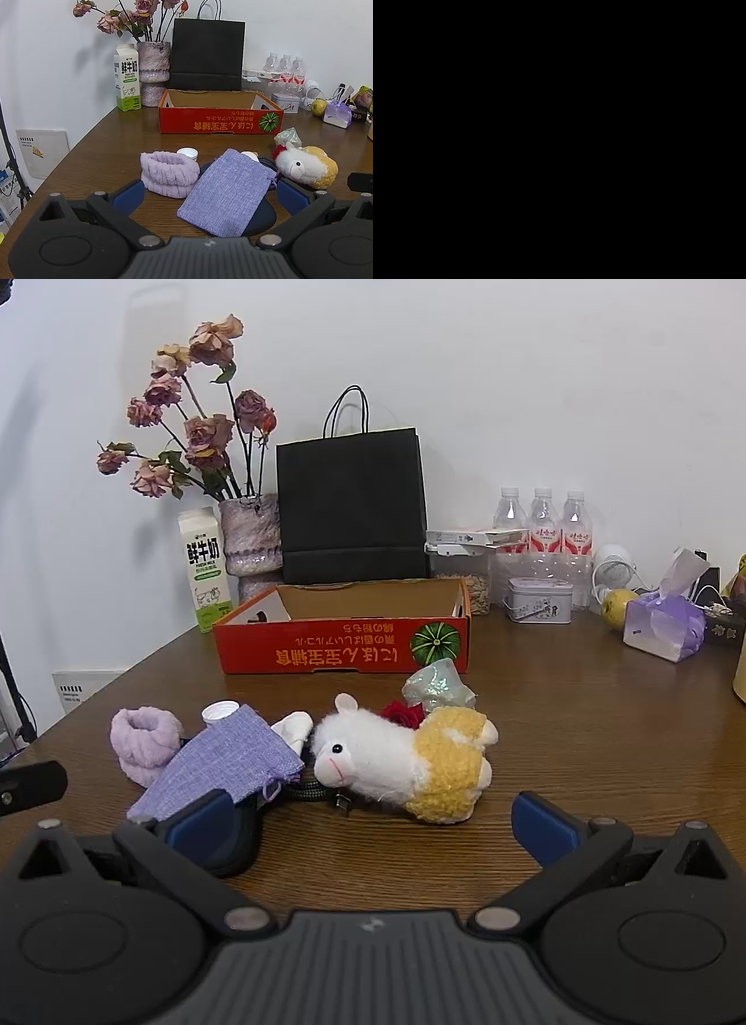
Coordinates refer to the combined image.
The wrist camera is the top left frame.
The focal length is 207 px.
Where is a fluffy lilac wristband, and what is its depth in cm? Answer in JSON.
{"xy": [168, 173], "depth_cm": 27.9}
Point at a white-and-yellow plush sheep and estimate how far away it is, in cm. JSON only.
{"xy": [307, 165], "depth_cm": 29.5}
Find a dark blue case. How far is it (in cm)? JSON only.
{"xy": [260, 217], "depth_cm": 24.3}
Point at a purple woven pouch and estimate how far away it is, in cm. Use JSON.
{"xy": [228, 194], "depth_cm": 26.6}
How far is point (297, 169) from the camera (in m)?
0.288
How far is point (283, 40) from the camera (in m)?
0.793
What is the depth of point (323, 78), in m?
0.869
